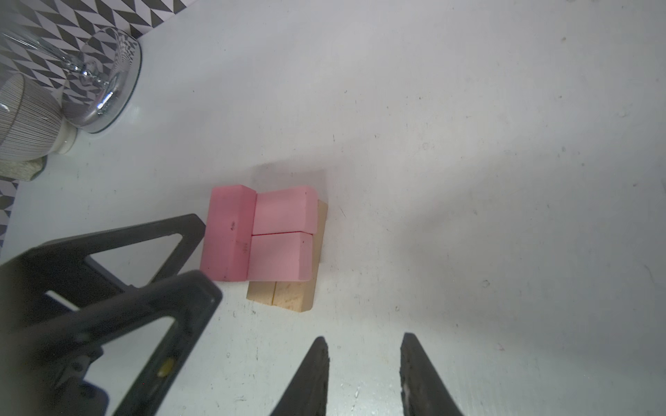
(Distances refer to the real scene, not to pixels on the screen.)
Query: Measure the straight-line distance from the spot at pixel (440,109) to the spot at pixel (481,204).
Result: 6.8 cm or so.
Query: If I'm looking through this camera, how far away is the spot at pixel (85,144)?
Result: Approximately 32.8 cm.
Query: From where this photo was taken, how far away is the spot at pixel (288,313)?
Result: About 17.1 cm from the camera.
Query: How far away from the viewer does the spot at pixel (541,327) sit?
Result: It's roughly 12.1 cm from the lens.
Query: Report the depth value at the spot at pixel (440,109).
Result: It's 16.0 cm away.
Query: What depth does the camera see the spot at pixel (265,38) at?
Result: Roughly 23.8 cm from the viewpoint.
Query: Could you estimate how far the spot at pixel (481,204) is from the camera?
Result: Around 14.1 cm.
